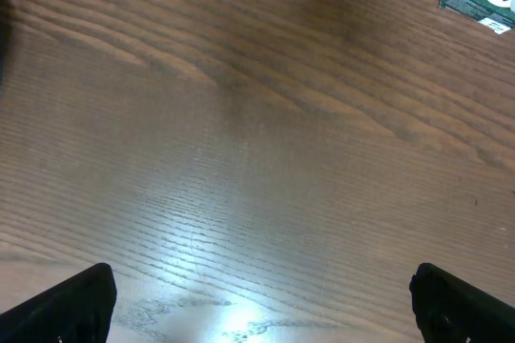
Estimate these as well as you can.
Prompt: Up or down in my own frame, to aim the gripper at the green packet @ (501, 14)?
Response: up

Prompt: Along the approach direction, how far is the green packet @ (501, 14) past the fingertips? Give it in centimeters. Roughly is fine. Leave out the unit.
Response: 21

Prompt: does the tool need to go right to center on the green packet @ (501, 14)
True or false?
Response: True.

